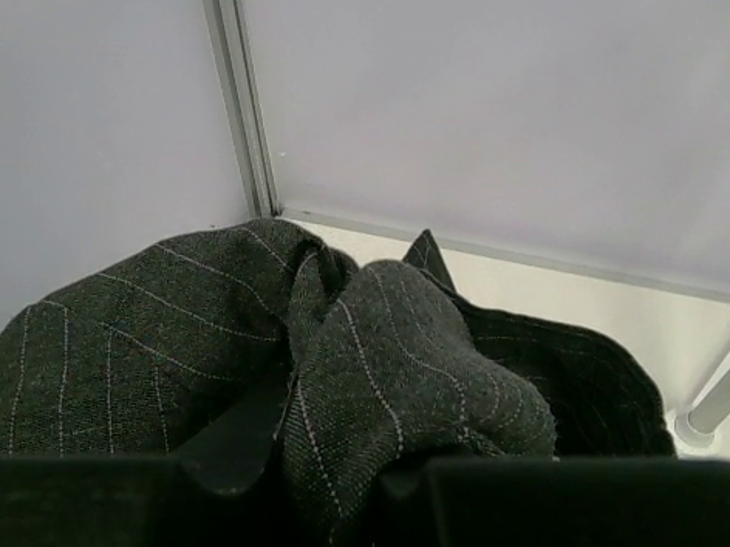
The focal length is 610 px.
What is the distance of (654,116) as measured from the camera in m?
0.603

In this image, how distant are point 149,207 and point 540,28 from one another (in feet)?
1.339

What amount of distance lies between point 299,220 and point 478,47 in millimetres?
356

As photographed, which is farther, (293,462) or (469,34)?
(469,34)

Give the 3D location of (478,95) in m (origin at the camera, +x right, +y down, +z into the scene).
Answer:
(0.118, -0.187, 0.638)

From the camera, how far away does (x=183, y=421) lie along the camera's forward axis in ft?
0.362

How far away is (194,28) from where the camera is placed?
0.591 metres

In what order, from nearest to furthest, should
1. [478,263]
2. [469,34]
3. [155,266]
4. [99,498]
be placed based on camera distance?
[99,498]
[155,266]
[469,34]
[478,263]

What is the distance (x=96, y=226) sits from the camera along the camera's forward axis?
503 mm

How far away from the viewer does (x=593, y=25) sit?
1.813ft

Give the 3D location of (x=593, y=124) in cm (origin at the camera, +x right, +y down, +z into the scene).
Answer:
(23.4, -15.3, 62.9)

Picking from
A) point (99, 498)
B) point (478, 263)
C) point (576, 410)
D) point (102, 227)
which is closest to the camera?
point (99, 498)

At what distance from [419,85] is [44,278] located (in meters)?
0.417

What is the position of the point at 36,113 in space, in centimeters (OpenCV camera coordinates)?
(-23.1, -11.3, 41.1)

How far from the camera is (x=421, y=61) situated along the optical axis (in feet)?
2.052

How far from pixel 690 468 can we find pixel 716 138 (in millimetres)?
669

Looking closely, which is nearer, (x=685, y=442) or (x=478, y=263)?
(x=685, y=442)

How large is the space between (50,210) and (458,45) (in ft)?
1.338

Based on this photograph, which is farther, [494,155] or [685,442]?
[494,155]

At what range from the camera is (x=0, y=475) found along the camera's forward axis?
0.033m

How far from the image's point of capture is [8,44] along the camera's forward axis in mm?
376

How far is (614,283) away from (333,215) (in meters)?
0.377

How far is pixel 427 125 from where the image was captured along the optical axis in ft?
2.253
